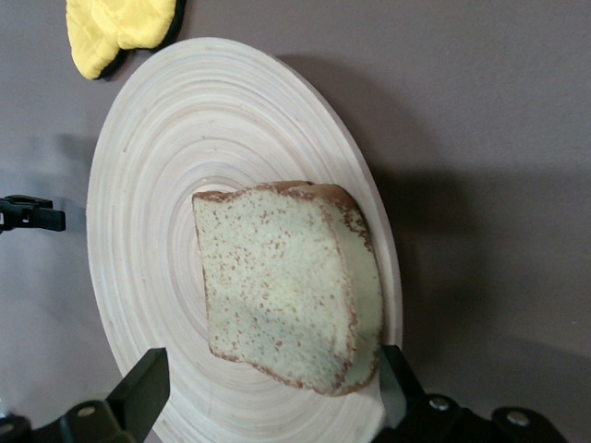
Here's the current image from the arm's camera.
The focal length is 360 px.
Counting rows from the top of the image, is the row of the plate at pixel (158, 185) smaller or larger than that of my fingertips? The row number is smaller for the plate at pixel (158, 185).
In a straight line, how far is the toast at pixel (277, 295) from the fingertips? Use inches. About 1.2 in from the toast at pixel (277, 295).
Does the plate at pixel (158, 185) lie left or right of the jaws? I'd say left.
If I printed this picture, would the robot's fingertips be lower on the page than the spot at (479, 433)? No.
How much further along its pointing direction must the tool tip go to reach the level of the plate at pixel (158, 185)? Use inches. 5.4 in more.
